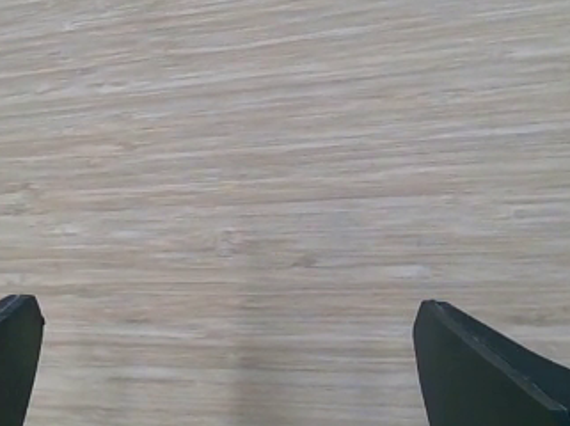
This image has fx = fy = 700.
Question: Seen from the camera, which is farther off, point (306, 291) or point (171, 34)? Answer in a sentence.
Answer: Point (171, 34) is farther.

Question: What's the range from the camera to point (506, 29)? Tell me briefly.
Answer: About 0.289 m from the camera.

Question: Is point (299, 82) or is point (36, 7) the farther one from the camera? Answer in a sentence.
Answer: My answer is point (36, 7).

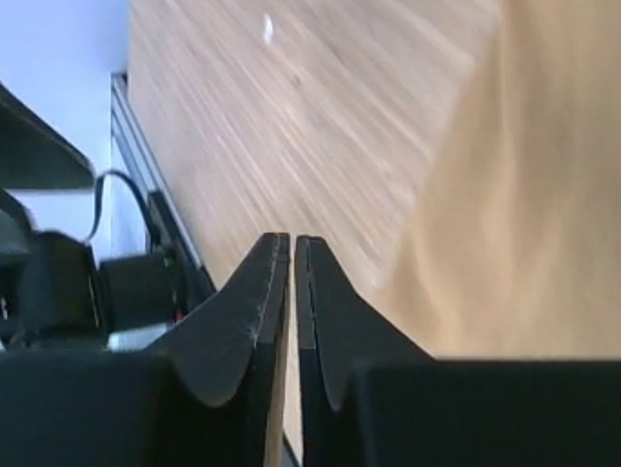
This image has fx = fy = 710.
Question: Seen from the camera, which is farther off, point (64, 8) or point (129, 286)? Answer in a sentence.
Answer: Point (64, 8) is farther.

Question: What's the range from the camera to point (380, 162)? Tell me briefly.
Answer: About 0.296 m from the camera.

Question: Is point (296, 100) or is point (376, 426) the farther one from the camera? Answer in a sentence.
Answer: My answer is point (296, 100).

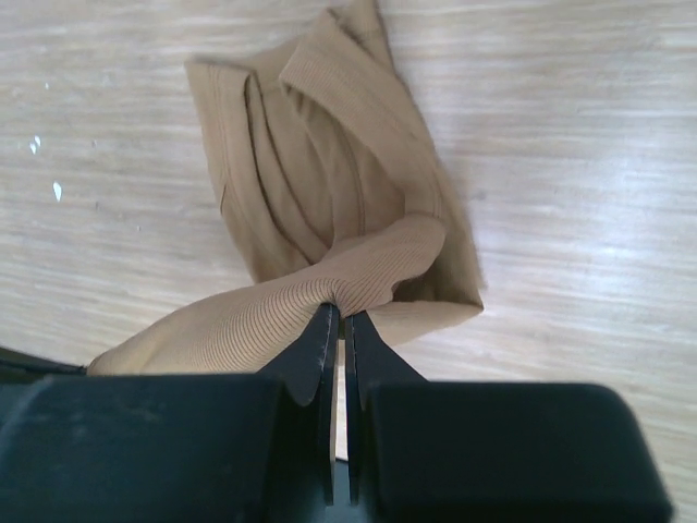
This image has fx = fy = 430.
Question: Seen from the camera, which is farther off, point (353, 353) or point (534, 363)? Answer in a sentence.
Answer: Point (534, 363) is farther.

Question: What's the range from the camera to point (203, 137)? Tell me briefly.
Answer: About 0.309 m from the camera.

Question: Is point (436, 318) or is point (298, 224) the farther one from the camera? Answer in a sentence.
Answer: My answer is point (298, 224).

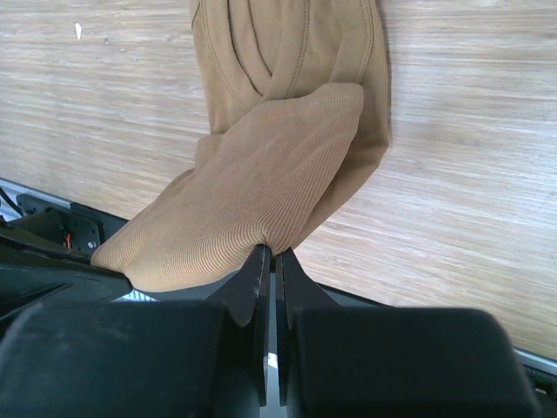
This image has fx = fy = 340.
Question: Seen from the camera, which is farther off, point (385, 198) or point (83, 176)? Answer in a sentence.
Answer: Point (83, 176) is farther.

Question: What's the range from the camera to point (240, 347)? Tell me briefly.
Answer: About 0.049 m from the camera.

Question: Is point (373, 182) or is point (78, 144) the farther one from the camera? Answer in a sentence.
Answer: My answer is point (78, 144).

